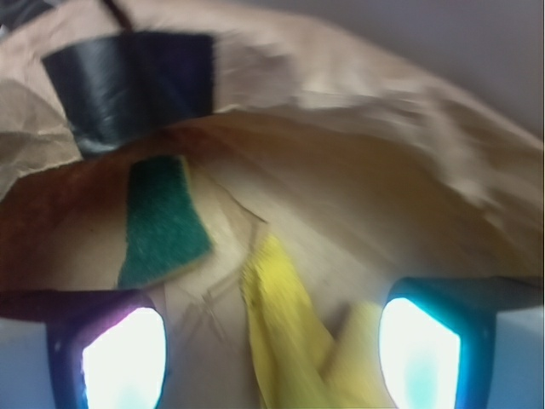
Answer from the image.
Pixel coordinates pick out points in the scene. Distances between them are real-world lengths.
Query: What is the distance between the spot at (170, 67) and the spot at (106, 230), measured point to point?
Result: ~10.3 cm
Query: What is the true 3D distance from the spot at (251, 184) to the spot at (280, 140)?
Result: ~2.7 cm
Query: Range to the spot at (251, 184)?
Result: ~14.9 cm
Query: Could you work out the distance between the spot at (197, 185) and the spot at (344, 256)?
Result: ~8.8 cm
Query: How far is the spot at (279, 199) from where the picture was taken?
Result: ~14.9 cm
